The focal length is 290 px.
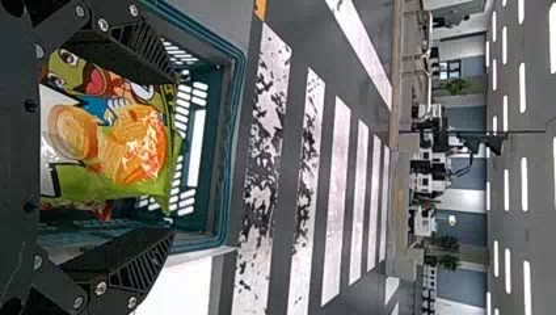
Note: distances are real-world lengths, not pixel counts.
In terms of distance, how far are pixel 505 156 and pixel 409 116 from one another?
4608mm

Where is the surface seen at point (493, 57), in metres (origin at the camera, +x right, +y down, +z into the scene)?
(8.130, -3.741, 10.620)

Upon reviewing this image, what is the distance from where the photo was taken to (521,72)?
6.964 meters

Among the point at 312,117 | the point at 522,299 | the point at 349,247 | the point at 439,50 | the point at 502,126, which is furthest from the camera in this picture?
the point at 439,50

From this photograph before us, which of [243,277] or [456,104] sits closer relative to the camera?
[243,277]

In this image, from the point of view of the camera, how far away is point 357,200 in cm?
393.1

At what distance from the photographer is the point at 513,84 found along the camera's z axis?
7.757m

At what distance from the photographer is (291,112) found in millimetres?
2285

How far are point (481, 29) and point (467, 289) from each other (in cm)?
1090.9

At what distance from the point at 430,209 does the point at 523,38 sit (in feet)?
15.987

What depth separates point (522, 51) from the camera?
6992 mm

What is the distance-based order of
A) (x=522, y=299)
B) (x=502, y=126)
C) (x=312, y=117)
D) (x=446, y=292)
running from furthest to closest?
(x=446, y=292) → (x=502, y=126) → (x=522, y=299) → (x=312, y=117)

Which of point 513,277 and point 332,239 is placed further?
point 513,277

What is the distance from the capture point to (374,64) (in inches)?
182.05

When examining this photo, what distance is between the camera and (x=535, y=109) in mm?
5834

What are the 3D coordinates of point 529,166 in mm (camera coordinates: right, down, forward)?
(5640, 223, 6330)

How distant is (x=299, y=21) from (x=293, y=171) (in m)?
1.255

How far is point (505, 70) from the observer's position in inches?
345.87

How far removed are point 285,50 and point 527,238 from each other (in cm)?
743.4

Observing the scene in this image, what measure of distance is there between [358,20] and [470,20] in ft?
40.111

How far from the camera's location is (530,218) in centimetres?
610.5

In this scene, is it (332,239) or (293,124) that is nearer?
(293,124)

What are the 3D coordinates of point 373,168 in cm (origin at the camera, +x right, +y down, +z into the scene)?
(157.5, 20.8, 471.9)
